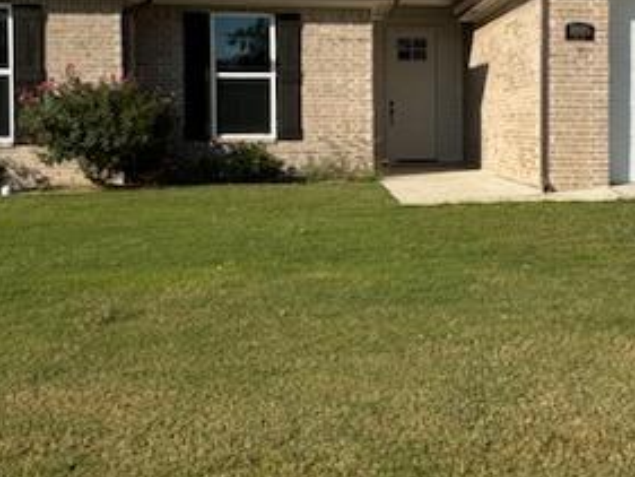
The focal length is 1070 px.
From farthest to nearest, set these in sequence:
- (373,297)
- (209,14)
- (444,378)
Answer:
1. (209,14)
2. (373,297)
3. (444,378)

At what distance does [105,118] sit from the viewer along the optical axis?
15.2 m

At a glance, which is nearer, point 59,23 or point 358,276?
point 358,276

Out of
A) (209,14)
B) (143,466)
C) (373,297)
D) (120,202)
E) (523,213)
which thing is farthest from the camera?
(209,14)

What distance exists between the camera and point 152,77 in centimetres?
1665

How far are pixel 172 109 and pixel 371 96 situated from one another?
10.0 feet

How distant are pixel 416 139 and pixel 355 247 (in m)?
10.9

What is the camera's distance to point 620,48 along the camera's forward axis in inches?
539

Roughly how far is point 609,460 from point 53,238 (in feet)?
24.7

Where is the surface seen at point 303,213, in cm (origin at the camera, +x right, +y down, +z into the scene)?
(-14, -29, 1212)

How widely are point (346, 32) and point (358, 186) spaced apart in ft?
9.07

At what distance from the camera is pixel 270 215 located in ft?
39.4

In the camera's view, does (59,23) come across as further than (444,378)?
Yes

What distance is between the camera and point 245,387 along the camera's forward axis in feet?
17.6

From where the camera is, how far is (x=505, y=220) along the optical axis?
10.9 meters

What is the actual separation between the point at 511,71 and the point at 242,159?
431 centimetres

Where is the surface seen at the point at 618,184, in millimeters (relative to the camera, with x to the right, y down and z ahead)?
(4013, -713, 13907)

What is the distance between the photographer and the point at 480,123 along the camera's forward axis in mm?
18403

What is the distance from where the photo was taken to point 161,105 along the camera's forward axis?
1568 centimetres

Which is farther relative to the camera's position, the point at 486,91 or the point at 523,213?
the point at 486,91

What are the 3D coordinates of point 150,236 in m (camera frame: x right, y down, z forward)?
(-1.60, -0.04, 10.68)

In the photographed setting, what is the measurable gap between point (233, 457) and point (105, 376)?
1.45 meters

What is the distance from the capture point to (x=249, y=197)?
45.9 ft
